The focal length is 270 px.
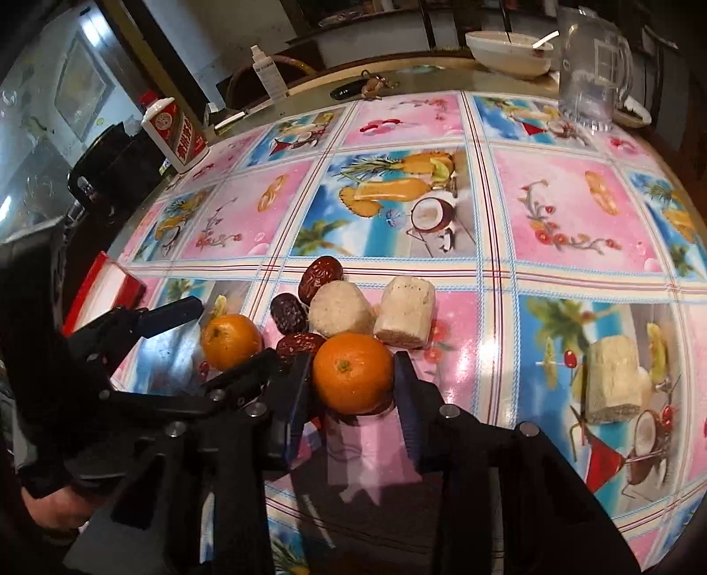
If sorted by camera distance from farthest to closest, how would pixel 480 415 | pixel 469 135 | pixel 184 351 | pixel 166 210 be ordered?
pixel 166 210 > pixel 469 135 > pixel 184 351 > pixel 480 415

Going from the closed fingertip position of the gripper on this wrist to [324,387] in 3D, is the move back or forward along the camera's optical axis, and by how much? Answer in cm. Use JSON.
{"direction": "back", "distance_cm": 2.3}

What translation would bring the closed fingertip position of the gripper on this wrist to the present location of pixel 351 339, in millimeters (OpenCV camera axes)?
(-1, -16, -16)

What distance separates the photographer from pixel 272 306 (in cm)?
15.5

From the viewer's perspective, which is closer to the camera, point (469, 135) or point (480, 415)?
point (480, 415)

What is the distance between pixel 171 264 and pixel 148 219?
0.21 meters

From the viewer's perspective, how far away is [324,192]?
218mm

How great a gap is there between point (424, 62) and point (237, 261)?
0.58m

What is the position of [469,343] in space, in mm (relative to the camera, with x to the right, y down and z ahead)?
(59, 26, 123)

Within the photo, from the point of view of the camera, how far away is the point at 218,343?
0.13 meters

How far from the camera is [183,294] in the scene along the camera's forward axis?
8.44 inches

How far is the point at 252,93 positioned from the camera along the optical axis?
1293 millimetres

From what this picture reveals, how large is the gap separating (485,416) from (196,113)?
195.5 centimetres

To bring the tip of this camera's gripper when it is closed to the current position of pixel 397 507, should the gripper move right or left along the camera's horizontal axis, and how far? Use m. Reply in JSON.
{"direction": "right", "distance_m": 0.020}

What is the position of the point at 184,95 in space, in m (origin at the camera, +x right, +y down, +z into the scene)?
(-1.034, -1.213, 1.114)

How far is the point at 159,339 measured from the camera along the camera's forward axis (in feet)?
0.65

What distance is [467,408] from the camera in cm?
10.8

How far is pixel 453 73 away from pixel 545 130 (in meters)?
0.25

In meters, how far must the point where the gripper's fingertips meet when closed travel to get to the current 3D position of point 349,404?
0.03

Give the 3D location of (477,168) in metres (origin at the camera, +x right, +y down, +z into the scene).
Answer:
(0.101, -0.098, 0.183)

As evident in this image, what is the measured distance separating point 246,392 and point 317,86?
57.5 centimetres

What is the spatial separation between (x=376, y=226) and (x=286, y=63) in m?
1.55

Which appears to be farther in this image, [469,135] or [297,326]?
[469,135]

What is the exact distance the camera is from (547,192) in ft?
0.50

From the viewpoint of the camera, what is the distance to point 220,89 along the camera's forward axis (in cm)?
131.1

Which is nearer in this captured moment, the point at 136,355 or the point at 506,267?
the point at 506,267

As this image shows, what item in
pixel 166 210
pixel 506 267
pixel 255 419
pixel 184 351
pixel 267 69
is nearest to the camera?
pixel 255 419
